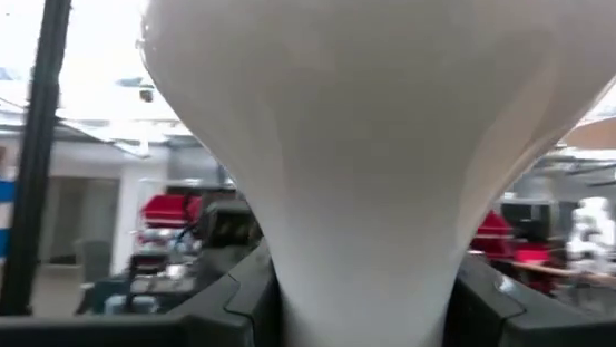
Looking at this photo, would you say the spot at pixel column 285, row 285 is nearer to the camera than the lightbulb at column 407, row 145? Yes or no?
No
Can you tell how far the spot at pixel column 21, row 250 is from the camera?
The spot at pixel column 21, row 250 lies at roughly 0.567 meters from the camera.
What is the range offset of the spot at pixel column 172, row 137 behind the spot at pixel column 584, row 89?
Behind the spot at pixel column 584, row 89, at a greater camera distance, sits the spot at pixel column 172, row 137, by 4.358 meters.
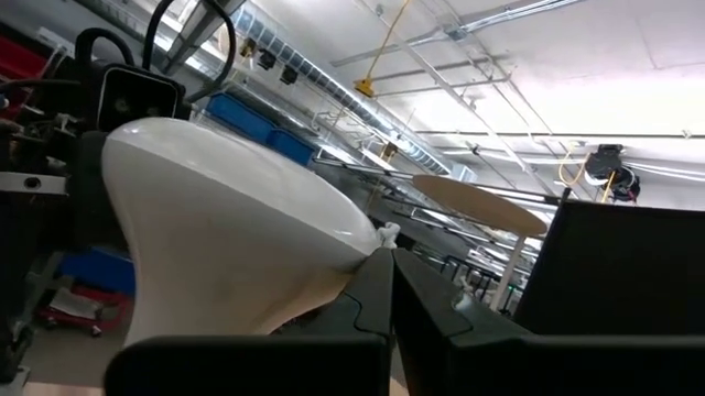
Looking at this photo, would you say the spot at pixel column 284, row 24 is nearer to the camera than the spot at pixel column 144, row 283? Yes or no?
No
Can you tell how far the spot at pixel column 96, row 178 is from the camera?
The spot at pixel column 96, row 178 lies at roughly 0.189 meters from the camera.
What is the range offset of the spot at pixel column 575, row 157 behind the spot at pixel column 266, row 242?
Behind the spot at pixel column 266, row 242, at a greater camera distance, sits the spot at pixel column 575, row 157, by 3.409 meters.
